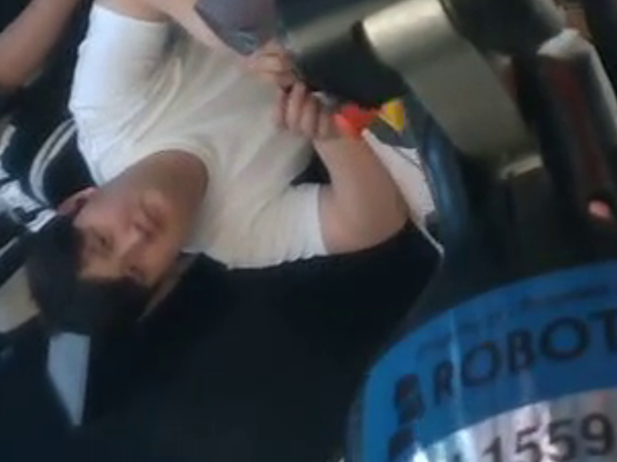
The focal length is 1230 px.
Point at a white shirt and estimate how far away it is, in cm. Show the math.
Location: (153, 90)
Endpoints: (79, 54), (320, 235)
Apparent span = √((320 - 79)² + (235 - 54)²) = 301 px
True span ≈ 46.9 cm
Depth = focal length × true span / apparent span = 1230 × 46.9 / 301 = 191.7 cm
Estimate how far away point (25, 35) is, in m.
2.14
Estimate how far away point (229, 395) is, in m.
3.20
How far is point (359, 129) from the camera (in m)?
1.39
